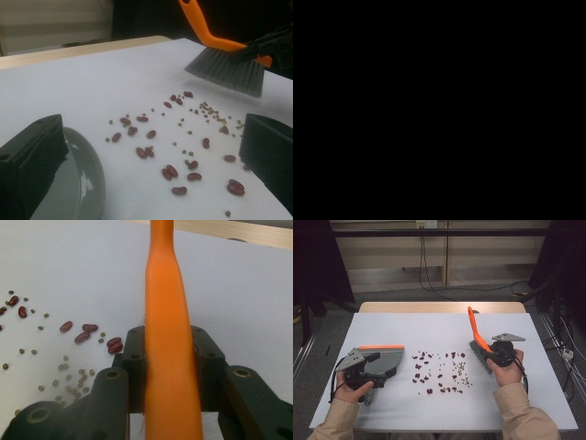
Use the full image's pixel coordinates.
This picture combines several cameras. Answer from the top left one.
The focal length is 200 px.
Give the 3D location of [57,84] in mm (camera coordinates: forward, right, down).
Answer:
(320, -148, -42)

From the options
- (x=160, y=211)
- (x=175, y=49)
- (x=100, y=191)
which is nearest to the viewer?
(x=100, y=191)

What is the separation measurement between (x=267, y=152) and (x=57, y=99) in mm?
278

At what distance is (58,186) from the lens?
179 mm

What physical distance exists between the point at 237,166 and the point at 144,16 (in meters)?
1.37

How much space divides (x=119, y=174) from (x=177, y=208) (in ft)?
0.21

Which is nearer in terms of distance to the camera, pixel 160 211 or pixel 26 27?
pixel 160 211

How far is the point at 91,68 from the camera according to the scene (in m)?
0.39

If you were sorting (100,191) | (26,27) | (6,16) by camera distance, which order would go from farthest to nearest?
(26,27), (6,16), (100,191)

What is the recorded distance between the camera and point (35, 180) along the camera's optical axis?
0.06 meters

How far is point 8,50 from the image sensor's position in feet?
4.13

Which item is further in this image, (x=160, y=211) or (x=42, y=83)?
(x=42, y=83)

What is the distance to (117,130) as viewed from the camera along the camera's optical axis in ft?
0.86

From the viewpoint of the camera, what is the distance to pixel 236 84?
0.35m

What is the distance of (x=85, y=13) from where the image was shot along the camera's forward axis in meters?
1.52

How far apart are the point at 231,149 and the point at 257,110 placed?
0.15m

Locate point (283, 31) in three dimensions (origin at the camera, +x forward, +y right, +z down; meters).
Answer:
(0.331, 0.218, -0.125)

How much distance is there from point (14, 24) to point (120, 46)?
1.07 metres

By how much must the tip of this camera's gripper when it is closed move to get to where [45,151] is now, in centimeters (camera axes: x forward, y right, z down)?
(-4.2, -3.9, 0.8)

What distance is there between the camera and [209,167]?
0.24m

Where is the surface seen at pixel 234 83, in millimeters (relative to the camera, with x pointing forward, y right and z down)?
(350, 150, -46)

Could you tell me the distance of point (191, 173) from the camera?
0.734ft

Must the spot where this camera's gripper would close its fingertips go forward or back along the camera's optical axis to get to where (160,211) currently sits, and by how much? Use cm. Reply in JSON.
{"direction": "forward", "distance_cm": 7.2}

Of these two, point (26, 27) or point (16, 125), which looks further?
point (26, 27)

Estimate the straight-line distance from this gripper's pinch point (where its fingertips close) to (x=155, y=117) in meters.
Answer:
0.19

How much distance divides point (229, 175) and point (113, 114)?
6.64 inches

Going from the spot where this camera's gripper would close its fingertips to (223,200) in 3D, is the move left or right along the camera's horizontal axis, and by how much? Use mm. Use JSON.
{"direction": "right", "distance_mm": 76}
